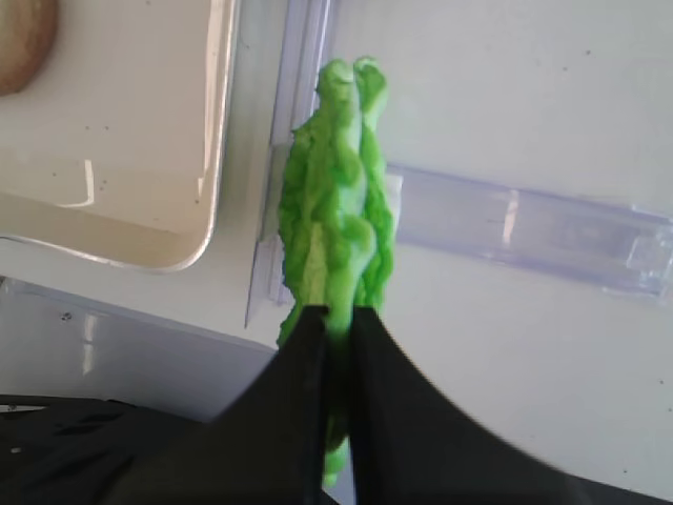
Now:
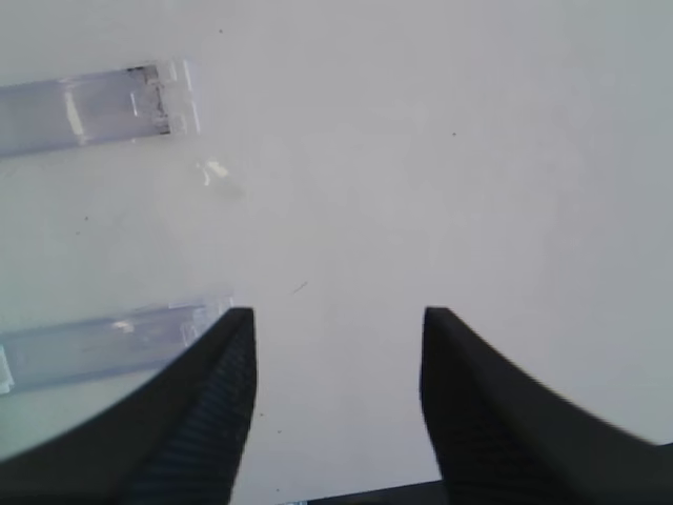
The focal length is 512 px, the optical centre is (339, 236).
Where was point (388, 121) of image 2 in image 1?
out of view
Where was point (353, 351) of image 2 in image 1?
out of view
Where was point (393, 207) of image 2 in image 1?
out of view
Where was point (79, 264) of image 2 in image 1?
[545, 111]
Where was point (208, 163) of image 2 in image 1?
out of view
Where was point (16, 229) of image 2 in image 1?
[492, 36]
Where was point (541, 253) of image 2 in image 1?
out of view
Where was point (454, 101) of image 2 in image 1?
out of view
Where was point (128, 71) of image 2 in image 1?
out of view
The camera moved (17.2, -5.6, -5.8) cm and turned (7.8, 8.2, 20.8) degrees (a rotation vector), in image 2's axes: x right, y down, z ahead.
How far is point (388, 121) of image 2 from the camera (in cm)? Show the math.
In image 1: out of view, so can't triangulate
Depth ≈ 27.0 cm
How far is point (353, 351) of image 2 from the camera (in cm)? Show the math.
In image 1: out of view, so can't triangulate
Depth ≈ 29.4 cm
